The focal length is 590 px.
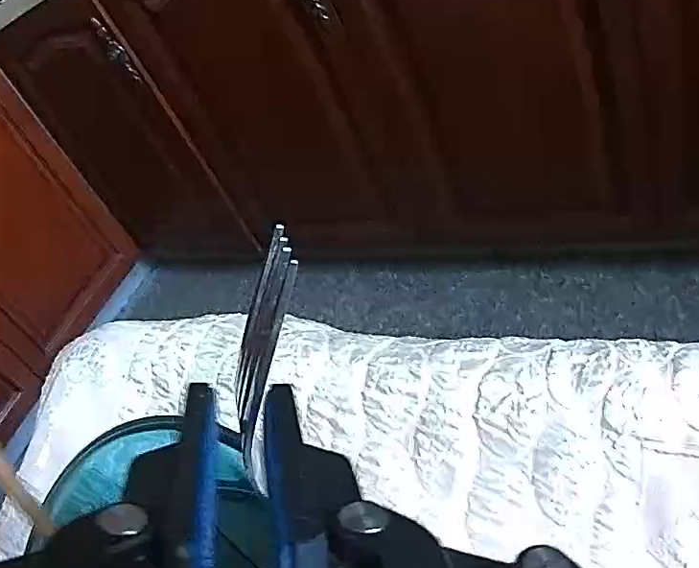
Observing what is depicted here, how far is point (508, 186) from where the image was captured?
2.965ft

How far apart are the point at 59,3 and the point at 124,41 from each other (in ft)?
0.486

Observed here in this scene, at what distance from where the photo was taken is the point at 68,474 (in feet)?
0.569

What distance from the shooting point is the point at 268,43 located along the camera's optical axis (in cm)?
84.1

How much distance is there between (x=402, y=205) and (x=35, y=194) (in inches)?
31.50

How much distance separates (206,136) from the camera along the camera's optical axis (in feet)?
3.424

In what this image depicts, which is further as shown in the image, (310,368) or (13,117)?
(13,117)

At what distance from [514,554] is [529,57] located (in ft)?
2.174

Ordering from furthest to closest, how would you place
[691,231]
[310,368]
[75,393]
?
[691,231]
[75,393]
[310,368]

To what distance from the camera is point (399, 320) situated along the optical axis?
3.599 feet

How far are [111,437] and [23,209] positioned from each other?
117.8cm

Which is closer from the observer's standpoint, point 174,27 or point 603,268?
point 174,27

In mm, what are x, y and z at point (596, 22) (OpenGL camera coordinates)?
(324, 314, -645)

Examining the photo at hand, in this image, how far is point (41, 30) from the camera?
0.942 m

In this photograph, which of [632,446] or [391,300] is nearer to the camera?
[632,446]

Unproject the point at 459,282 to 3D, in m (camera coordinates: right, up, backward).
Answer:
(0.207, 0.001, -1.094)

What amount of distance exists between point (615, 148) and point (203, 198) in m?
0.804

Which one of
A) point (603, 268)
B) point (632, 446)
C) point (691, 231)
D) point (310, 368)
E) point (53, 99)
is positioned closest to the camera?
point (632, 446)

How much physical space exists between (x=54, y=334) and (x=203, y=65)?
2.412 feet

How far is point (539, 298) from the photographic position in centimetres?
99.6

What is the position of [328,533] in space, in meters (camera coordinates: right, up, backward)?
(-0.002, -0.038, -0.086)

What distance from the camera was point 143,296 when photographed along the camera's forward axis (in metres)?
1.430

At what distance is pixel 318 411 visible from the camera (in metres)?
0.279
